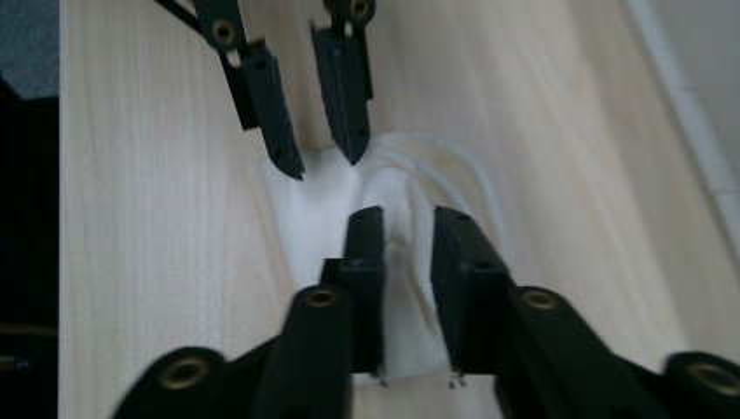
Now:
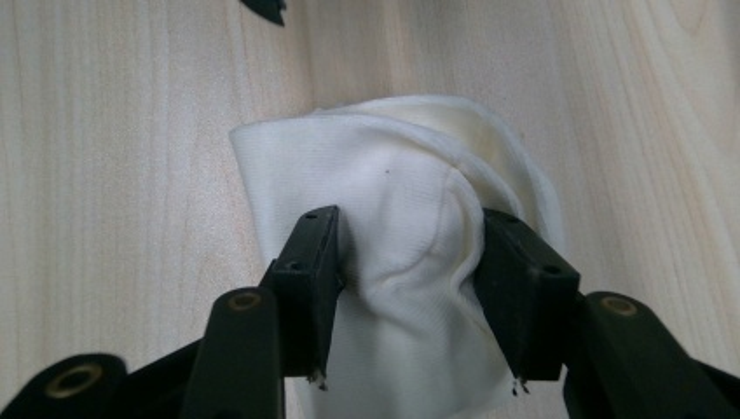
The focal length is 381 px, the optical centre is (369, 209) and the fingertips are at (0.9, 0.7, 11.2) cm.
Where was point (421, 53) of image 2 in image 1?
[392, 111]
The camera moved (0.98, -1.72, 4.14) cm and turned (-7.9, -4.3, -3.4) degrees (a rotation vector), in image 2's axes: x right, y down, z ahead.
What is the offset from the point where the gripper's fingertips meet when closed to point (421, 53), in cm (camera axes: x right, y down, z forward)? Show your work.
Match in image 1: (392, 111)
Lens distortion: small
With the camera's turn undone = (392, 111) rotated by (7.9, 4.3, 3.4) degrees = (430, 54)
Parallax in x = 430 - 421 = 9 px, too small to triangulate
Estimated depth ≈ 12.6 cm
Right of the camera = (x - centre x) · depth / focal length = (421 - 369) · 12.6 / 381 = 1.7 cm
Down from the camera = (y - centre y) · depth / focal length = (53 - 209) · 12.6 / 381 = -5.2 cm
From the fingertips = (right, down, depth) - fingertips = (1.7, -5.2, 12.6) - (0.9, 0.7, 11.2) = (0.8, -5.9, 1.4) cm
Would the fingertips close on that exact spot? no
